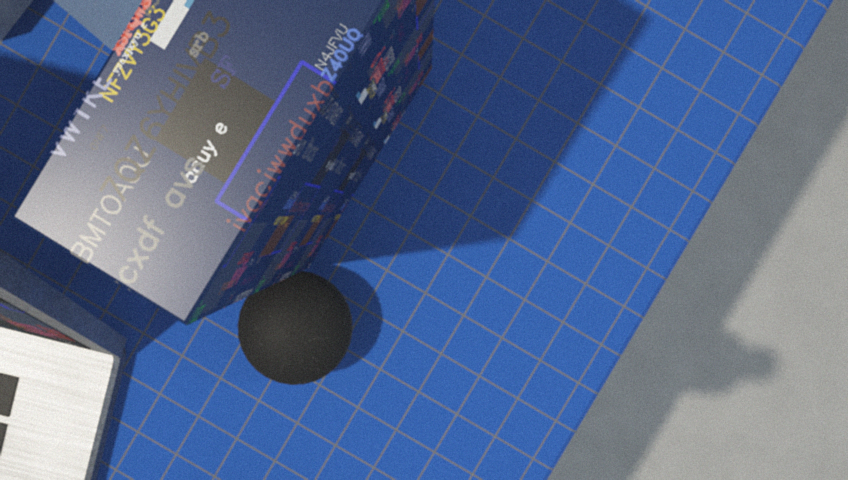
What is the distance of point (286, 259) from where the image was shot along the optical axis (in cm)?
28.3

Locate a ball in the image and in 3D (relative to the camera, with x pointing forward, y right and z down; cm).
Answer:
[295, 329], at (33.5, -4.6, 3.2)

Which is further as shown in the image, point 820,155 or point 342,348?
point 820,155

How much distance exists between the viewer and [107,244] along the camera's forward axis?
0.601 ft

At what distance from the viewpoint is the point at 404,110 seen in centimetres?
36.9

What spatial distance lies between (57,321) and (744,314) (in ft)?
3.772

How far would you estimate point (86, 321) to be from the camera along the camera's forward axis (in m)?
0.317

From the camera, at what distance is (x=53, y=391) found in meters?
0.367

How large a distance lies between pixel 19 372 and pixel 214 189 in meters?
0.227

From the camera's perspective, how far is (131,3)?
34.5cm

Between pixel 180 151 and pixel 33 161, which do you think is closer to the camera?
pixel 180 151

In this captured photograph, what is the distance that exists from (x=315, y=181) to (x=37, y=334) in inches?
6.56

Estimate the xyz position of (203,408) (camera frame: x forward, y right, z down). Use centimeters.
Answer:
(37.9, -8.9, 6.8)

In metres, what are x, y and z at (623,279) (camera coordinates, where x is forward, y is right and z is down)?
(0.377, 0.080, 0.016)

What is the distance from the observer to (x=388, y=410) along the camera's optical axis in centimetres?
37.9

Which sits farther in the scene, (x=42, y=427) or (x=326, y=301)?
(x=42, y=427)

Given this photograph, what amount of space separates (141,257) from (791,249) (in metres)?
1.242

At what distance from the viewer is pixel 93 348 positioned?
0.355 m
